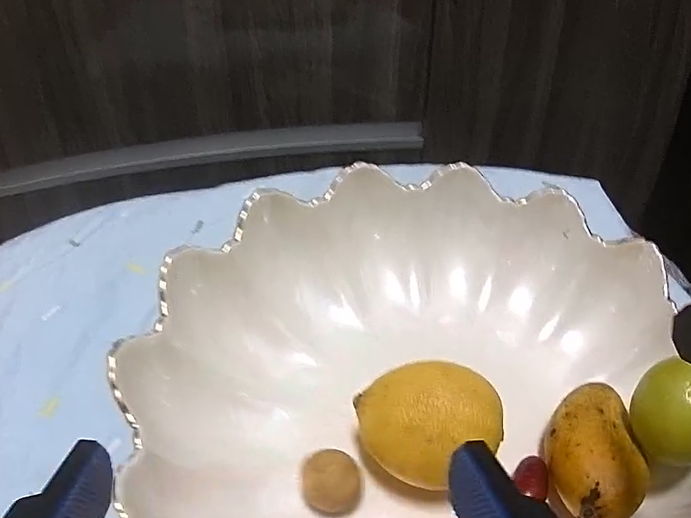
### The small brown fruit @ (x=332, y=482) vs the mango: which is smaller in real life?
The small brown fruit.

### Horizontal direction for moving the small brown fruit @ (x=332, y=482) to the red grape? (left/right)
Right.

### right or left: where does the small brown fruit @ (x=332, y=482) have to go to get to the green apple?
Right.

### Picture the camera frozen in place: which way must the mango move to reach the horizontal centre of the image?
Left.

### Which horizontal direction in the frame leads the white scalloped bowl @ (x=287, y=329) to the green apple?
Right.

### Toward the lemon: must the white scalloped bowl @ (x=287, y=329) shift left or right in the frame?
Right.

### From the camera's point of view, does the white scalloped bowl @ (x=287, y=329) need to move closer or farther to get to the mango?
Closer.

